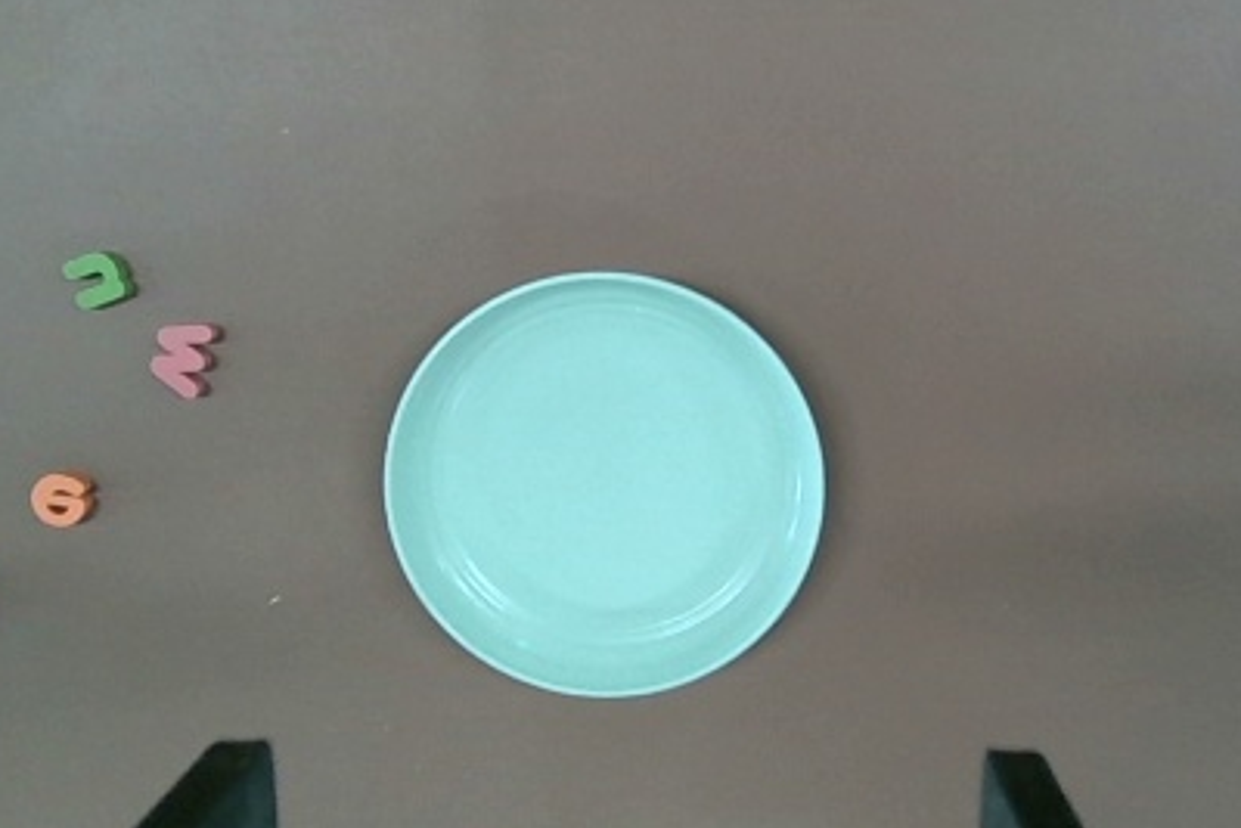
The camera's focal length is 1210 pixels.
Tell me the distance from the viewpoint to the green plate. about 0.562 meters
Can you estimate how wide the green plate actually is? about 0.200 meters
